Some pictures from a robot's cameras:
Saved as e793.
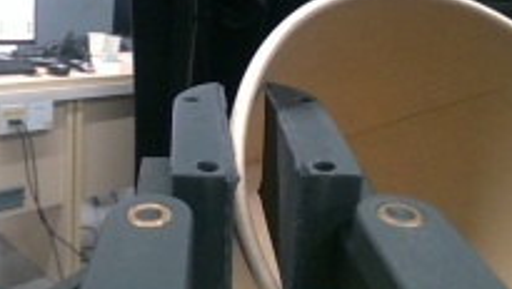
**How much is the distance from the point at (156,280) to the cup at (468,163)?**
140mm

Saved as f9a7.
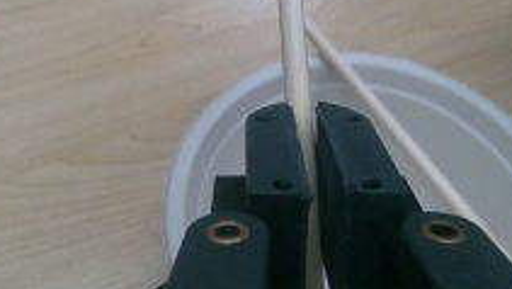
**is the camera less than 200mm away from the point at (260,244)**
yes

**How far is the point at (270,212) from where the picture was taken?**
81mm

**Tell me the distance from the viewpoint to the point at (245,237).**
73mm

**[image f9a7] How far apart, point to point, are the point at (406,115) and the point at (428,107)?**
9mm

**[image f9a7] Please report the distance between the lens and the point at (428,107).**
205mm

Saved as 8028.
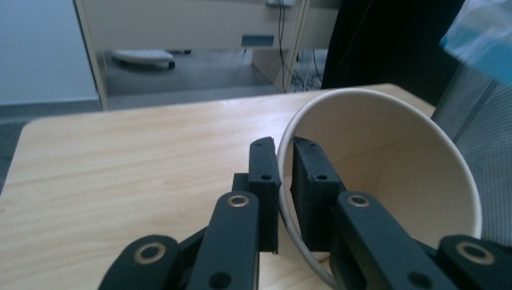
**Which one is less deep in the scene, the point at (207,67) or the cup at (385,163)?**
the cup at (385,163)

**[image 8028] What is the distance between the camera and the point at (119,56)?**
1824mm

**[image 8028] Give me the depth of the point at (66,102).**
1363mm

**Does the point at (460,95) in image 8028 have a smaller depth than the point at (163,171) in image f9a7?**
no

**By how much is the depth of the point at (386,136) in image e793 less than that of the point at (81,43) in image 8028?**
1038mm

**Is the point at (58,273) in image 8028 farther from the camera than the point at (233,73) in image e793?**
no

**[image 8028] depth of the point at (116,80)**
1717mm

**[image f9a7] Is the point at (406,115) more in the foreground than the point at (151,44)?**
yes

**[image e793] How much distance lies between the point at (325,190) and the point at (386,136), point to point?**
112mm

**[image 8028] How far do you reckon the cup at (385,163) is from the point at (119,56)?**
2052mm

